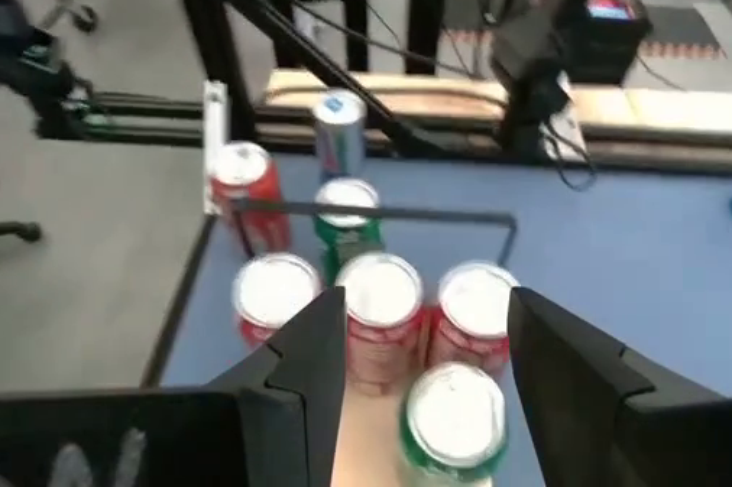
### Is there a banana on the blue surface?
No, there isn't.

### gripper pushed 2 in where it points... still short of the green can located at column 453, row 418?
yes

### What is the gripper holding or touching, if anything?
A green can with a pale top is between the gripper's fingers, though it isn't clear whether they are touching it.

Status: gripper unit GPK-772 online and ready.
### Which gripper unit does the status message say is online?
GPK-772

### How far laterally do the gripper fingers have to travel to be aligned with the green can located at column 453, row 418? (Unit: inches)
right by 0.9 in

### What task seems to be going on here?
The gripper seems to be picking up or placing drink cans on a table.

